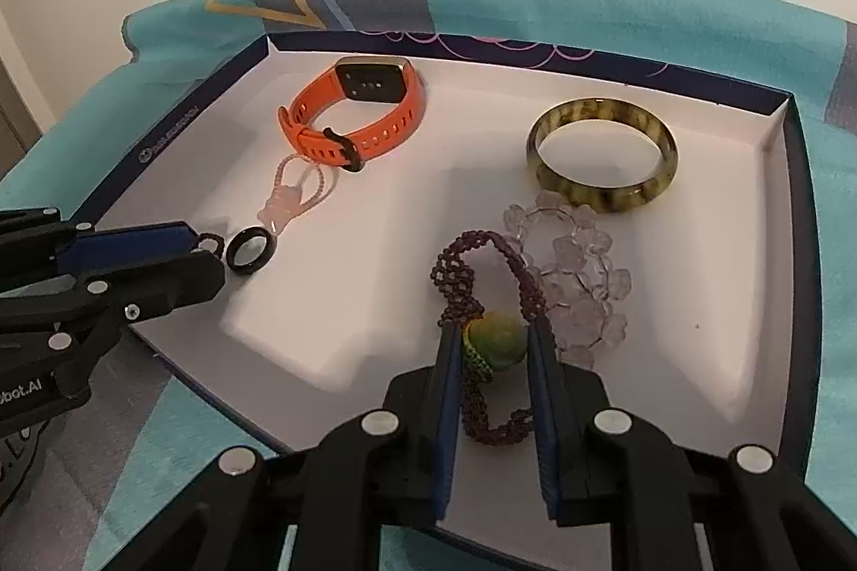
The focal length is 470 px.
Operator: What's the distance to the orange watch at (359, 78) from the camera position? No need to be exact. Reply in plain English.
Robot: The depth is 22 centimetres.
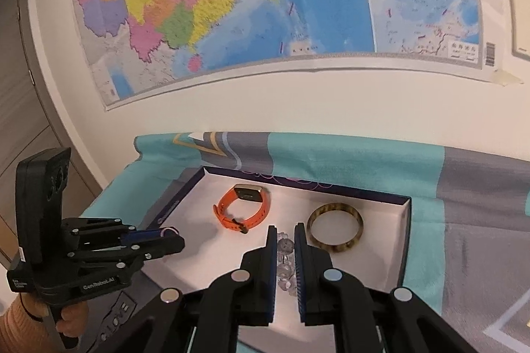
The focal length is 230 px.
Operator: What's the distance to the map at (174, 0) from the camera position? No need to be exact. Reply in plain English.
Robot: The depth is 25 centimetres.
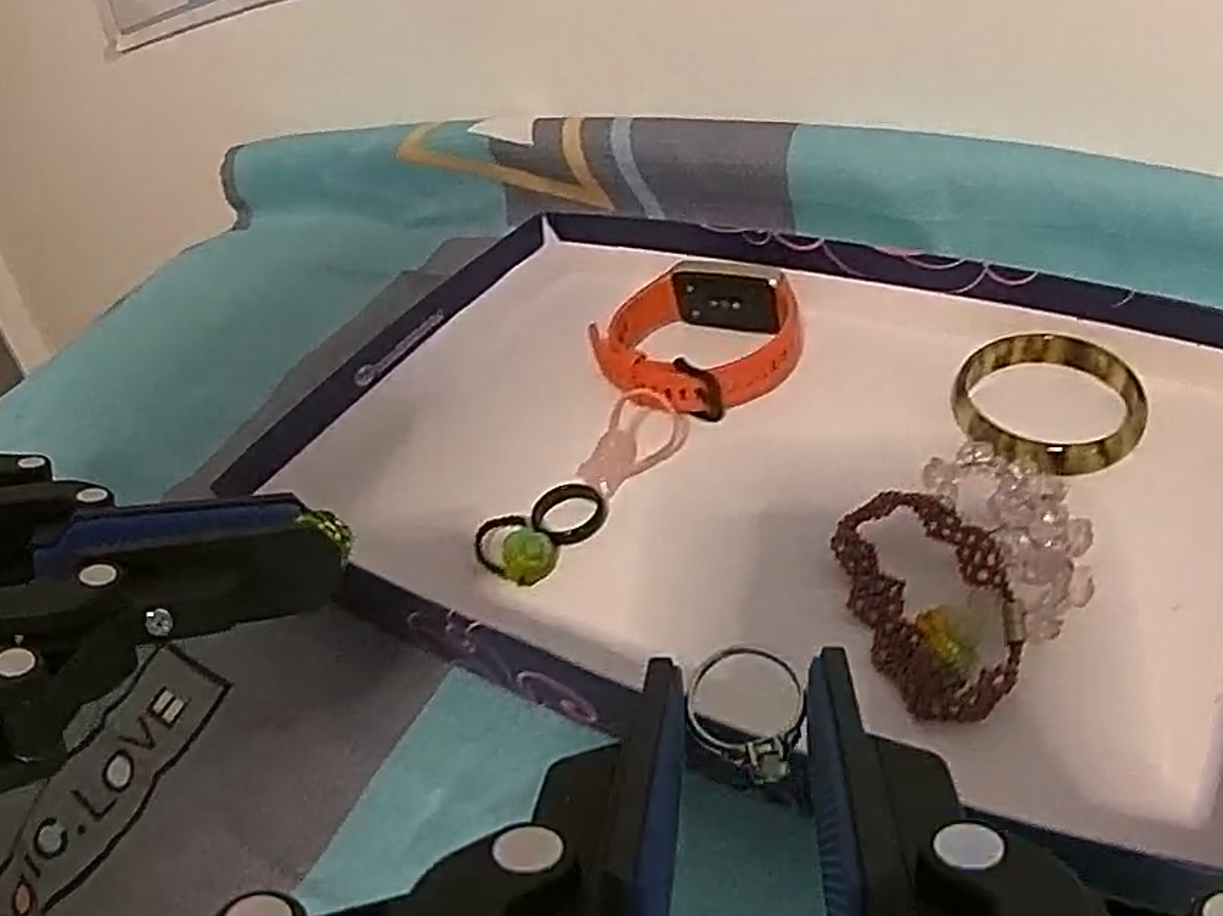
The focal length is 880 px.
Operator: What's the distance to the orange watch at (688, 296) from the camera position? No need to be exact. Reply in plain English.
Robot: The depth is 32 centimetres.
